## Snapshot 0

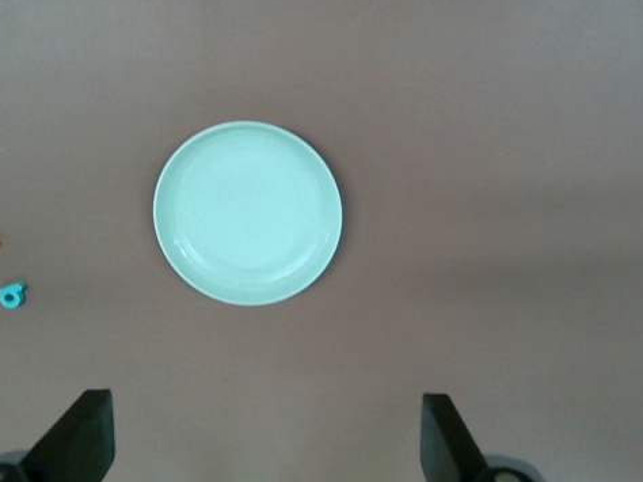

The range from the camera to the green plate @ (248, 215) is 57.1 centimetres.
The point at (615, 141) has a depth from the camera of 55.5 centimetres.
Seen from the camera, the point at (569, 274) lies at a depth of 59.9 centimetres.
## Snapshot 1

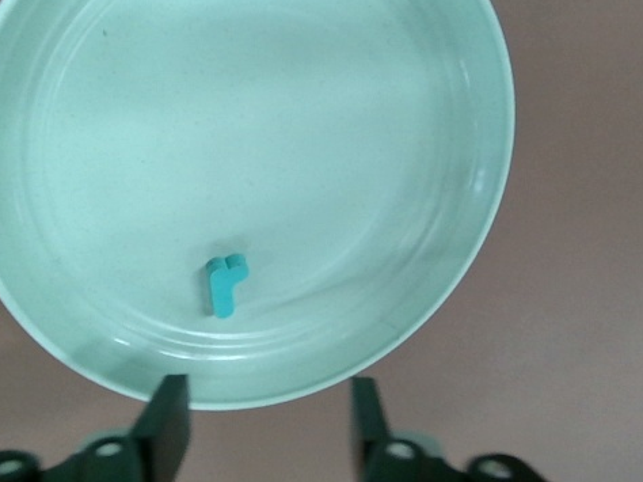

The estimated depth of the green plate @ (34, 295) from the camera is 17.9 centimetres.
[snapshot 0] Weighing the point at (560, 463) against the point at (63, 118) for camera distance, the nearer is the point at (63, 118).
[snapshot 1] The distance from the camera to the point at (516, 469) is 10.9 centimetres.
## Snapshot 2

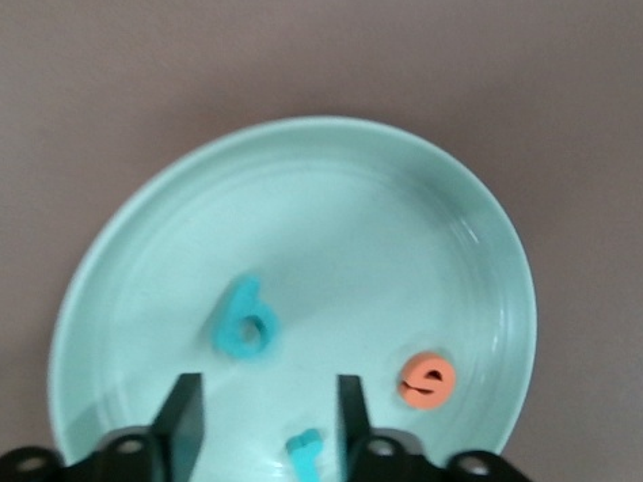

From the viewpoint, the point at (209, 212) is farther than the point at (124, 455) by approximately 9.0 centimetres.
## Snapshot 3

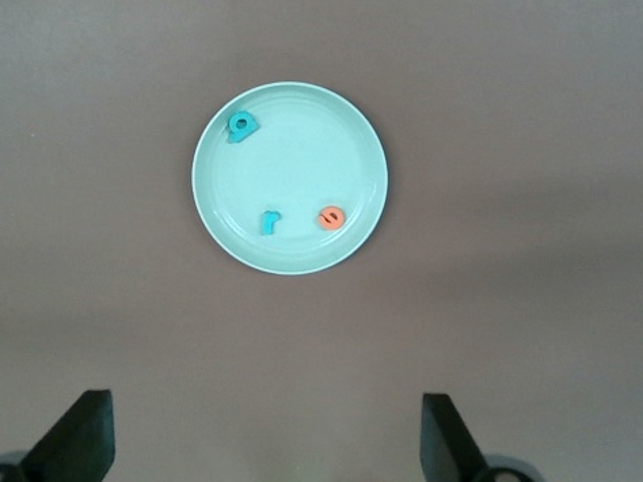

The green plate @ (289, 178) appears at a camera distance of 55.1 centimetres.
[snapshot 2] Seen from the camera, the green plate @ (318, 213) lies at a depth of 21.9 centimetres.
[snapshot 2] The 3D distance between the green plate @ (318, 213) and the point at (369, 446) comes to 11.6 centimetres.
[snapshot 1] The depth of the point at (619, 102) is 26.4 centimetres.
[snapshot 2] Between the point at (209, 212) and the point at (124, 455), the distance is 10.6 centimetres.
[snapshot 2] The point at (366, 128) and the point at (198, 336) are 10.7 centimetres apart.
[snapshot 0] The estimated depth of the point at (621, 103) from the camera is 54.3 centimetres.
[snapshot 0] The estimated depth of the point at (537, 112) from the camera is 54.6 centimetres.
